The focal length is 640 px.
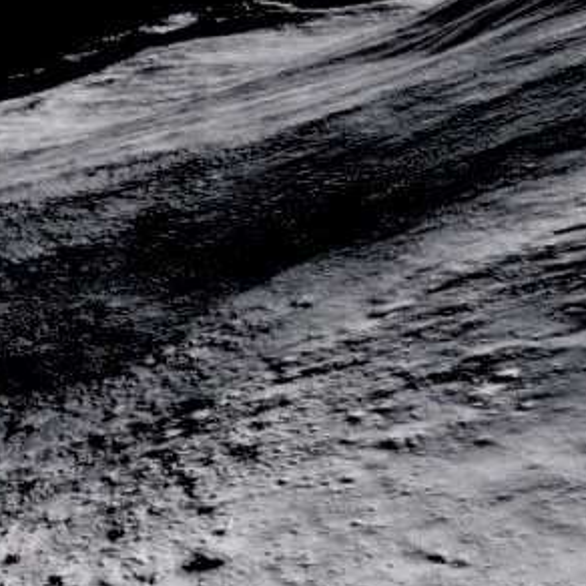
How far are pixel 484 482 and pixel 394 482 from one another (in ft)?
7.70

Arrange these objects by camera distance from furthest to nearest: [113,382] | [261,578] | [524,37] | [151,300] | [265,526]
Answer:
[524,37] > [151,300] > [113,382] > [265,526] > [261,578]

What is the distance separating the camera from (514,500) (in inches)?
455

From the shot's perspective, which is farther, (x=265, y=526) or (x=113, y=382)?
(x=113, y=382)

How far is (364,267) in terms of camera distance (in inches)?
1399

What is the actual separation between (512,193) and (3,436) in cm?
3166

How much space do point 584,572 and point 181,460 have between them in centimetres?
1623

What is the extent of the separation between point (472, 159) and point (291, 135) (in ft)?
127

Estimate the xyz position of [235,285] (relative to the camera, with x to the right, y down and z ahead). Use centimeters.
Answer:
(-377, -17, 4486)

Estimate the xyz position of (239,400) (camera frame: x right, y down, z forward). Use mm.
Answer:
(-2131, 4522, 26156)

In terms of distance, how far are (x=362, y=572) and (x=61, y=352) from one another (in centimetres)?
3959

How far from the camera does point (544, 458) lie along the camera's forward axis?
41.0 feet

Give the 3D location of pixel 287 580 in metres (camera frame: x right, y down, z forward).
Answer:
(-0.10, 5.84, 12.23)

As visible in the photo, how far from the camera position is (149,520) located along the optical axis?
18769mm

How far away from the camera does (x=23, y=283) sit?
63693 millimetres

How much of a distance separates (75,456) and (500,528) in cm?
2360

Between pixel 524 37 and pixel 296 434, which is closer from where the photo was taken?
pixel 296 434

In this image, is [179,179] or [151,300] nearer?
[151,300]

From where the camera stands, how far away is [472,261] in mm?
28051

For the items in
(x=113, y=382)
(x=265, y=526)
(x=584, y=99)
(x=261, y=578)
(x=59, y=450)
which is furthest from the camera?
(x=584, y=99)

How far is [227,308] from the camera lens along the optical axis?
136 feet

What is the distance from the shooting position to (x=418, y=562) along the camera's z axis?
36.1ft

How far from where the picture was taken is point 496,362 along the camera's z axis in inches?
711
